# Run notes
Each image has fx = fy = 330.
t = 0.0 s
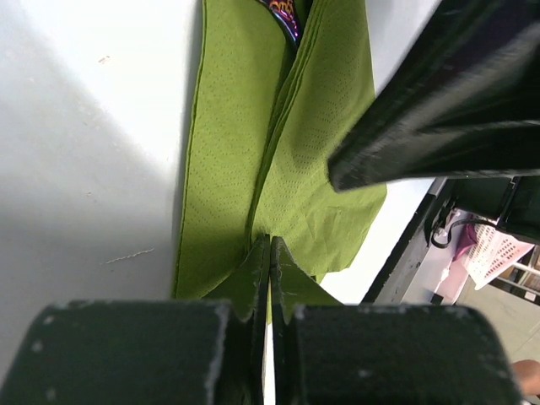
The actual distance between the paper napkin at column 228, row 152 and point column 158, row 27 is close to 1.7 inches.
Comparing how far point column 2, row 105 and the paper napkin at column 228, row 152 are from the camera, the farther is the paper napkin at column 228, row 152.
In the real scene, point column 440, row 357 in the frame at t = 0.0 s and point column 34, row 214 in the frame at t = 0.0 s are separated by 3.4 inches, point to point.
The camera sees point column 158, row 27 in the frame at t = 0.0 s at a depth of 3.3 inches.
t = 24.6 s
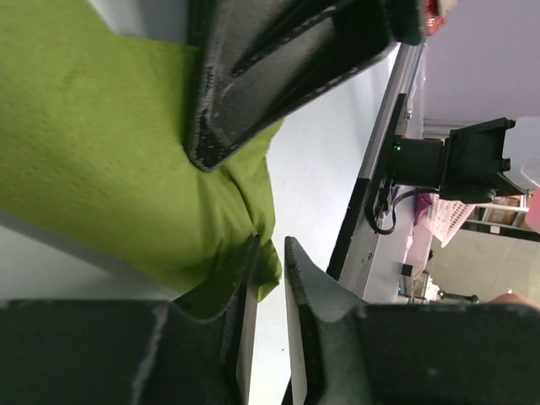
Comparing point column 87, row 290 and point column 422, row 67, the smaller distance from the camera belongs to point column 87, row 290.
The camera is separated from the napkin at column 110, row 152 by 3.4 inches.
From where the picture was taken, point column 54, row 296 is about 3.7 inches away.
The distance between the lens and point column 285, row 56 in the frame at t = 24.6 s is 4.3 inches.
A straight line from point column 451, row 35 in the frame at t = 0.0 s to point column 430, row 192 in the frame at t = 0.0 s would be 13.8 inches long.
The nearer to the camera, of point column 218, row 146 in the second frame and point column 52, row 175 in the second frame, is point column 52, row 175 in the second frame.
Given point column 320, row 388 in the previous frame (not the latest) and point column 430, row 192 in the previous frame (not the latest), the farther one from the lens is point column 430, row 192 in the previous frame (not the latest).
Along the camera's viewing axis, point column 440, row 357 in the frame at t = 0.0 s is 1.2 inches out.
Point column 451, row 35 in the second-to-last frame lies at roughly 3.8 inches from the camera.
